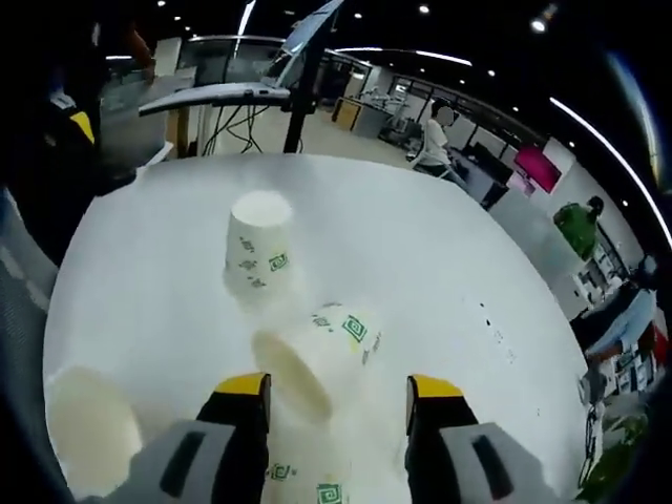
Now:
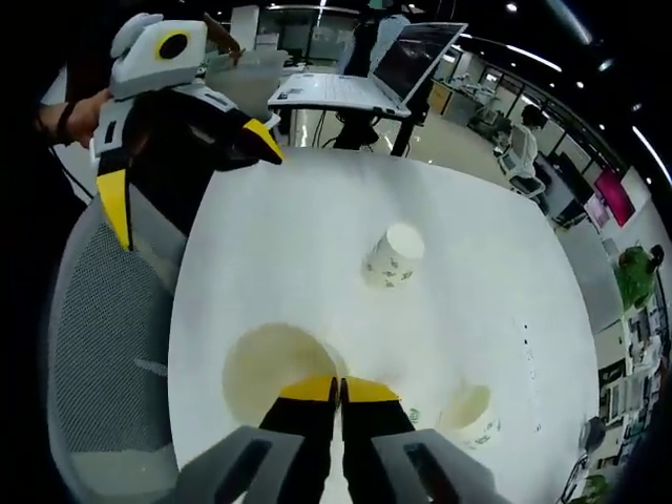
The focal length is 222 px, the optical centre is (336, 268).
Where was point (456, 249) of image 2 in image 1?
[362, 232]
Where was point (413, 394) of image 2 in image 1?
[337, 438]
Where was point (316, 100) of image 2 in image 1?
[186, 98]
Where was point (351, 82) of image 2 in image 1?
[235, 86]
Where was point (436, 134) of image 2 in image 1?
[343, 146]
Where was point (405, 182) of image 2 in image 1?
[293, 174]
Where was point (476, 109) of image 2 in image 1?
[385, 120]
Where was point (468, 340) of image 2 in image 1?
[406, 340]
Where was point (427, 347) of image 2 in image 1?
[342, 364]
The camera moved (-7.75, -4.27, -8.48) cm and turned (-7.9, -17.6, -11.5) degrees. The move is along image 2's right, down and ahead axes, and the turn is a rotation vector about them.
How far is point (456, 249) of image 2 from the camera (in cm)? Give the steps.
In image 1: (362, 232)
Lens distortion: too large to triangulate
Depth ≈ 38.2 cm
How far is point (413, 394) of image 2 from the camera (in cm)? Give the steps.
In image 1: (337, 438)
Lens distortion: too large to triangulate
Depth ≈ 23.9 cm
